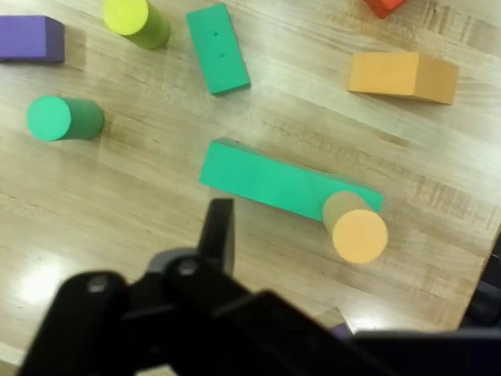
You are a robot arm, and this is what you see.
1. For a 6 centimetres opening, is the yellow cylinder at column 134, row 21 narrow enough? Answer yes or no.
yes
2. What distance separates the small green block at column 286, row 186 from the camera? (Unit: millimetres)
roughly 404 millimetres
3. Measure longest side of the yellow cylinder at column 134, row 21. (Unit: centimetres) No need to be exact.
roughly 6 centimetres
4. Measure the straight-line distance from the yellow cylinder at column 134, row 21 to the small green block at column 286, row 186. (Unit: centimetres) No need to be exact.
roughly 18 centimetres
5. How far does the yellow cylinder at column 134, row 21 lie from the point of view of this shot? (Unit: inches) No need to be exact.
roughly 16 inches
